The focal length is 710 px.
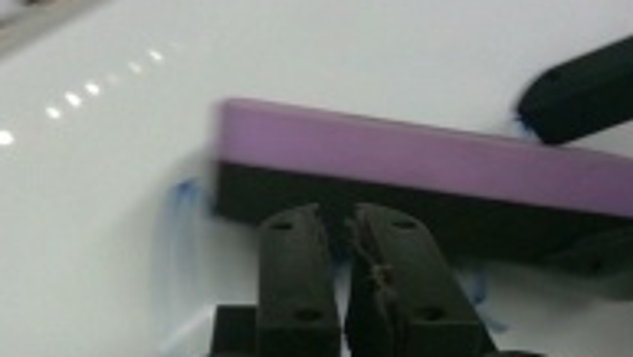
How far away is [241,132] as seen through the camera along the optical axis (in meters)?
0.17

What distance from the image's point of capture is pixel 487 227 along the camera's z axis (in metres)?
0.17

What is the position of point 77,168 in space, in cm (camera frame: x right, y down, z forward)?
(-7.4, -0.3, 21.7)

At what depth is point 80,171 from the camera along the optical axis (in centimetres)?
21.6

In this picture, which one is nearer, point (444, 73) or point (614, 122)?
point (614, 122)

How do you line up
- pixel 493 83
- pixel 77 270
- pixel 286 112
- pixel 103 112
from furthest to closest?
pixel 493 83 → pixel 103 112 → pixel 77 270 → pixel 286 112

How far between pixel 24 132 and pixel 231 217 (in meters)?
0.09

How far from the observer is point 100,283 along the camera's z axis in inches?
7.59

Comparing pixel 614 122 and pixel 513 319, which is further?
pixel 513 319

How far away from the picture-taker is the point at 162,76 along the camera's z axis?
244 millimetres

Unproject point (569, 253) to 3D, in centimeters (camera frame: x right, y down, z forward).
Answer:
(6.0, 1.8, 17.3)

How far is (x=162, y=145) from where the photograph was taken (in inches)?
8.89

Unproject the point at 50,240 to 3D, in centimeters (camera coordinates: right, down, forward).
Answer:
(-7.7, 1.8, 20.0)

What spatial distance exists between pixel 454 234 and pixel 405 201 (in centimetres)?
1.5

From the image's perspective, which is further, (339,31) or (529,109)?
(339,31)

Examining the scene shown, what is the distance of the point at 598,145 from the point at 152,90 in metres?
0.15

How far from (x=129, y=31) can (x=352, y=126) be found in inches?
4.82

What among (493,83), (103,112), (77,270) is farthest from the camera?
(493,83)

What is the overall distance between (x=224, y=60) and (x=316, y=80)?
0.03 m

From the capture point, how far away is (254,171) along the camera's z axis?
0.17 metres

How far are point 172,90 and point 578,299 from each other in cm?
14.4

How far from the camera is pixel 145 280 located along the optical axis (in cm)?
19.5

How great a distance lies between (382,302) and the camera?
8.2 cm
